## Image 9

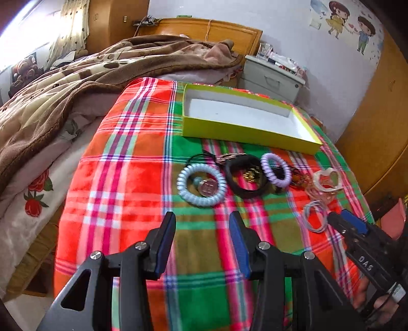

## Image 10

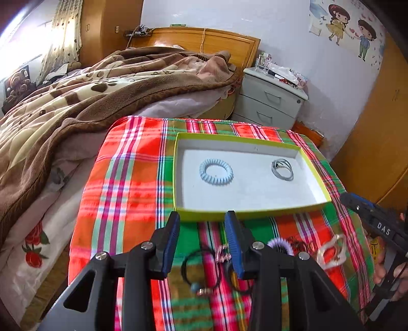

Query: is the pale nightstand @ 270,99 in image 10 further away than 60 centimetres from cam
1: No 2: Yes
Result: 2: Yes
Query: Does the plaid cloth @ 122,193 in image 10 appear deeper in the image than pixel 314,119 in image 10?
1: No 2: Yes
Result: 1: No
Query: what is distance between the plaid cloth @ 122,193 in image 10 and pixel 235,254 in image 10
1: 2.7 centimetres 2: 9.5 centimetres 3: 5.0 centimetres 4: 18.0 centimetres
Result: 4: 18.0 centimetres
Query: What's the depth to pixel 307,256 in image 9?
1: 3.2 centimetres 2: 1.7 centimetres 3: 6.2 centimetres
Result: 3: 6.2 centimetres
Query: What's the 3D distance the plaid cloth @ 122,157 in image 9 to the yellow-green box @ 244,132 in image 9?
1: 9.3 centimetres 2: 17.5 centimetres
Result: 2: 17.5 centimetres
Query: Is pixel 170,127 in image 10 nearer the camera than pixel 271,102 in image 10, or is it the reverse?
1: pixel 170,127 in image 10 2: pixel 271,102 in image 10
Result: 1: pixel 170,127 in image 10
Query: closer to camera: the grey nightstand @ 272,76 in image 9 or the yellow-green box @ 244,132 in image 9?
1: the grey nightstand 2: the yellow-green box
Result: 2: the yellow-green box
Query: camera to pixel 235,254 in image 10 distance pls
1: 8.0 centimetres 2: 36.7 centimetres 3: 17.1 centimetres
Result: 1: 8.0 centimetres
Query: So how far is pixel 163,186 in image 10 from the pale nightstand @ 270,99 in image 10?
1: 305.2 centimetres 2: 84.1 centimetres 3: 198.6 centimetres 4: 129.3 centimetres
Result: 2: 84.1 centimetres
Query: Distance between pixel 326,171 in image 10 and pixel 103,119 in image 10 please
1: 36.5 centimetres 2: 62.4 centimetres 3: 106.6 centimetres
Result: 2: 62.4 centimetres
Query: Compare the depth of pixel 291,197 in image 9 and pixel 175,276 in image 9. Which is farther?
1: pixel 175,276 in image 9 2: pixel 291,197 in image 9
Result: 2: pixel 291,197 in image 9
